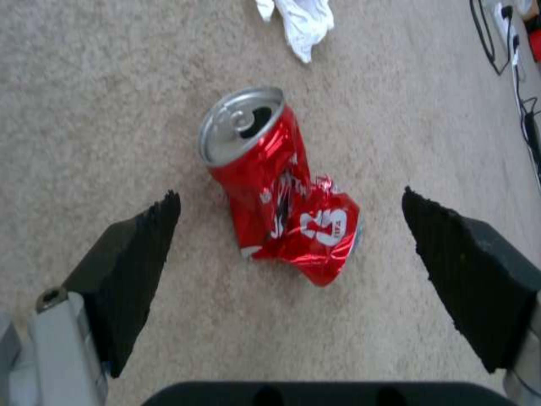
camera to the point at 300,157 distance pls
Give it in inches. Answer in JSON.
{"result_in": 6.1}
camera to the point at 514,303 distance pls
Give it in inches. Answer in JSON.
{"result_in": 2.9}
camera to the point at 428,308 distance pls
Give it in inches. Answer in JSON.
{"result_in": 13.3}
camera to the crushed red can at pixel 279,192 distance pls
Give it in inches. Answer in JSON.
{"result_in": 6.4}
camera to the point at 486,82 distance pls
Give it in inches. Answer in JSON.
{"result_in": 32.8}
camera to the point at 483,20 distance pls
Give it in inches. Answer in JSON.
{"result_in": 38.5}
